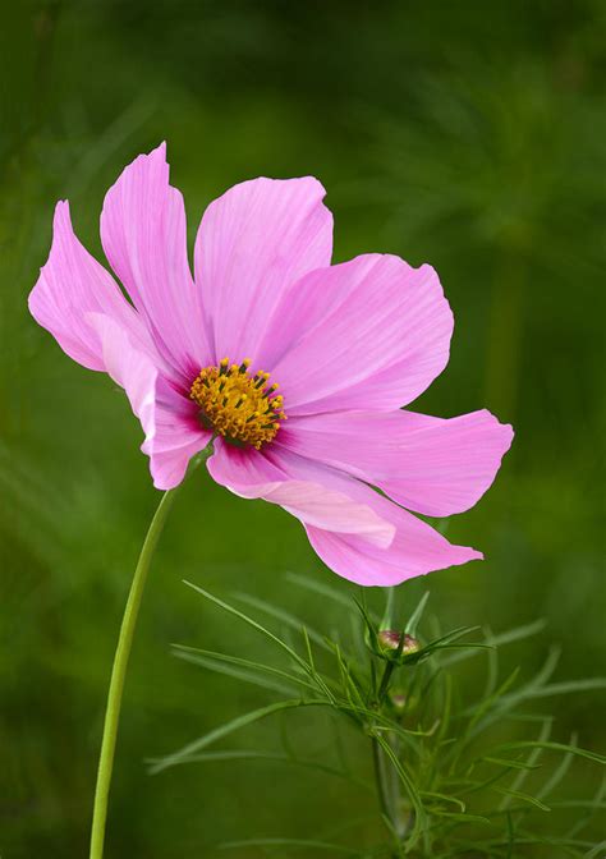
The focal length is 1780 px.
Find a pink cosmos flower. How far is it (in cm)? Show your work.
Position in the image: (275, 363)
Edges: (60, 202), (478, 555)
Apparent span = sqrt((478 - 60)^2 + (555 - 202)^2) = 547 px
Physical span: about 8.0 cm
Depth = focal length * physical span / apparent span = 1780 * 8.0 / 547 = 26.0 cm
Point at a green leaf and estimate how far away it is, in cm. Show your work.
Position in the image: (225, 733)
Edges: (150, 767), (325, 702)
Apparent span = sqrt((325 - 150)^2 + (767 - 702)^2) = 187 px
Physical span: about 2.8 cm
Depth = focal length * physical span / apparent span = 1780 * 2.8 / 187 = 26.7 cm
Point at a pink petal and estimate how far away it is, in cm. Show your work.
Position in the image: (341, 517)
Edges: (216, 455), (464, 563)
Apparent span = sqrt((464 - 216)^2 + (563 - 455)^2) = 270 px
Physical span: about 3.7 cm
Depth = focal length * physical span / apparent span = 1780 * 3.7 / 270 = 24.4 cm
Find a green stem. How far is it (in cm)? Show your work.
Position in the image: (120, 676)
Edges: (90, 858), (166, 492)
Apparent span = sqrt((166 - 90)^2 + (858 - 492)^2) = 374 px
Physical span: about 4.6 cm
Depth = focal length * physical span / apparent span = 1780 * 4.6 / 374 = 21.9 cm
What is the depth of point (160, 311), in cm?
26.0
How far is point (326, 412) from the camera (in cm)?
27.0
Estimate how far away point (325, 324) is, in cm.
26.7
